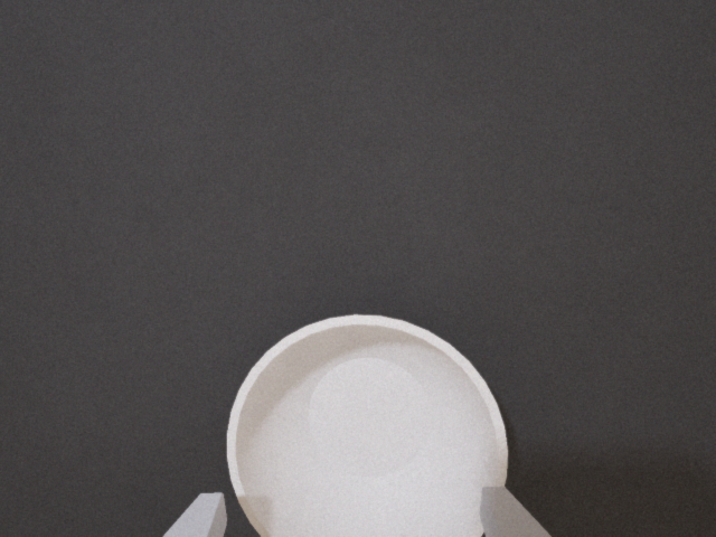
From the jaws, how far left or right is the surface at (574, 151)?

3.3in to the right.

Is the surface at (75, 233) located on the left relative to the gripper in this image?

Yes.

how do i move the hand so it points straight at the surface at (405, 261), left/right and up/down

0.8in to the right, 2.3in up.

